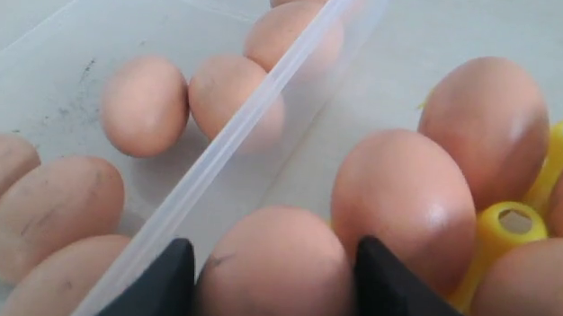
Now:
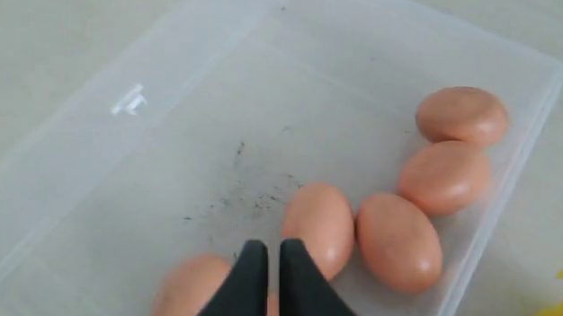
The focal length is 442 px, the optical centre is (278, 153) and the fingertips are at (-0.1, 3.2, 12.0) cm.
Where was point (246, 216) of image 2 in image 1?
[84, 121]
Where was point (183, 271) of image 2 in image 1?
out of view
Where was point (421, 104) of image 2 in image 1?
out of view
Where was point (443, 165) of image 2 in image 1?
[279, 15]
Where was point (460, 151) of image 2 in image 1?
[298, 3]
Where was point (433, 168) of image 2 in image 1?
[268, 20]
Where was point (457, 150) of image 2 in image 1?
[296, 3]
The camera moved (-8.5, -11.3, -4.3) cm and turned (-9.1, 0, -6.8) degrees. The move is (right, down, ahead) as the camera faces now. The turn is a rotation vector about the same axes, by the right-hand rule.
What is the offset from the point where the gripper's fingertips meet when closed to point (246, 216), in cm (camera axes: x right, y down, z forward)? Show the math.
In image 1: (84, 121)
Lens distortion: small
Without the rotation = (84, 121) rotated by (9.1, 0, 6.8) degrees = (88, 25)
Parallax in y = 25 - 216 = -191 px
Pixels from centre = 25 - 153 = -128 px
Depth = (focal length · move down - pixels from centre · move ahead) / parallax = (442 · (-11.3) - (-128) · (-4.3)) / (-191) = (-4994.6 - 550.4) / (-191) = -5545 / (-191) = 29.0 cm
Right of the camera = (x - centre x) · depth / focal length = (246 - 278) · 29.0 / 442 = -2.1 cm
Down from the camera = (y - centre y) · depth / focal length = (216 - 153) · 29.0 / 442 = 4.1 cm
From the fingertips = (right, down, depth) - fingertips = (-2.1, 4.1, 29.0) - (-0.1, 3.2, 12.0) = (-2.0, 0.9, 17.0) cm
Between the fingers? no
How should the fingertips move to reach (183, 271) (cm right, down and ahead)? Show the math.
In image 1: out of view, so can't triangulate
Depth ≈ 23.7 cm
Right of the camera = (x - centre x) · depth / focal length = (183 - 278) · 23.7 / 442 = -5.1 cm
Down from the camera = (y - centre y) · depth / focal length = (271 - 153) · 23.7 / 442 = 6.3 cm
From the fingertips = (right, down, depth) - fingertips = (-5.1, 6.3, 23.7) - (-0.1, 3.2, 12.0) = (-5.0, 3.1, 11.7) cm
Between the fingers? no
